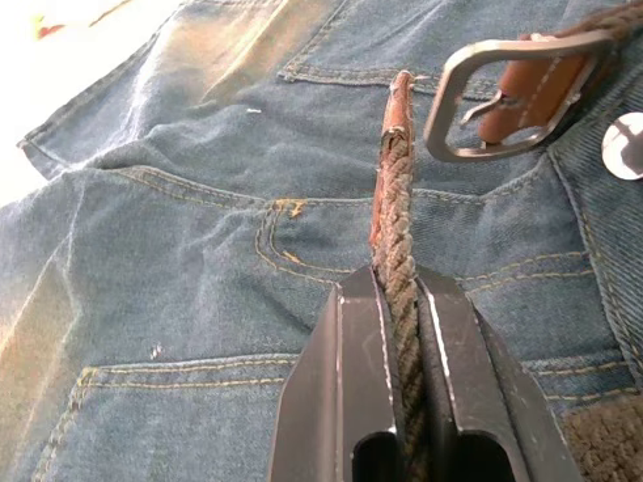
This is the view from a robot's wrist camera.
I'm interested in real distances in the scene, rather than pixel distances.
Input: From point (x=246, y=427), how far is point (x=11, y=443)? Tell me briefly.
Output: approx 11.3 cm
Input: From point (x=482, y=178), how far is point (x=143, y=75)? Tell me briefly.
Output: approx 29.1 cm
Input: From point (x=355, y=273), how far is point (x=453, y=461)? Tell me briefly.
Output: approx 3.3 cm
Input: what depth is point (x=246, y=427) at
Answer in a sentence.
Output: It's 16.6 cm away.
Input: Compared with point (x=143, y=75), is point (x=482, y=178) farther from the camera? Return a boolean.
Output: False
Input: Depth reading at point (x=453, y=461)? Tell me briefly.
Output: 6.0 cm or so.
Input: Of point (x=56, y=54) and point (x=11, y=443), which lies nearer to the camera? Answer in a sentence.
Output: That would be point (x=11, y=443).
